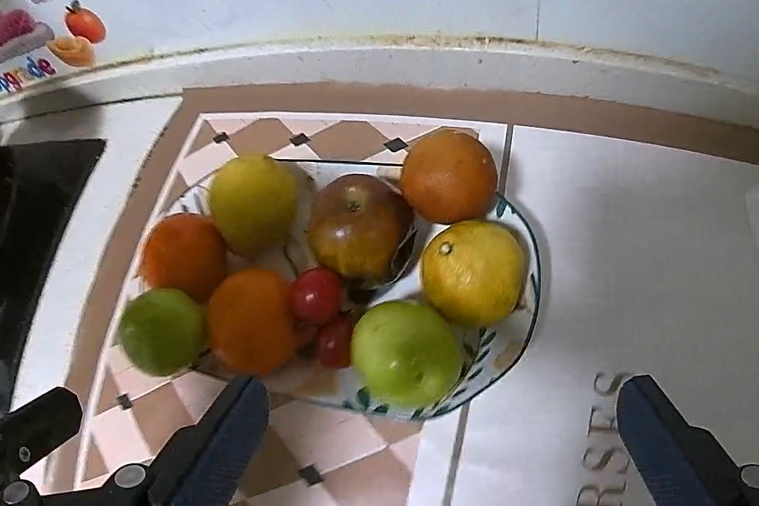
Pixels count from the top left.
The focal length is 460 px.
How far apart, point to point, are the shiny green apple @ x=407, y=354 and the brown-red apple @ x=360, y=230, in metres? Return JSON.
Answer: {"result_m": 0.071}
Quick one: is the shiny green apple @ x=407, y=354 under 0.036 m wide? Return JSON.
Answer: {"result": false}
